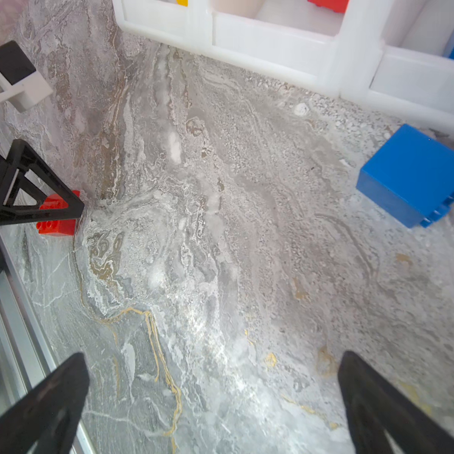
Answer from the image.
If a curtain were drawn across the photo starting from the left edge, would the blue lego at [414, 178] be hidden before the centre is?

no

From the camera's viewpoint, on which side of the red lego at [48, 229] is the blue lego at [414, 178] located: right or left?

right

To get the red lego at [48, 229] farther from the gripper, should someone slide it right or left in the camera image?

left

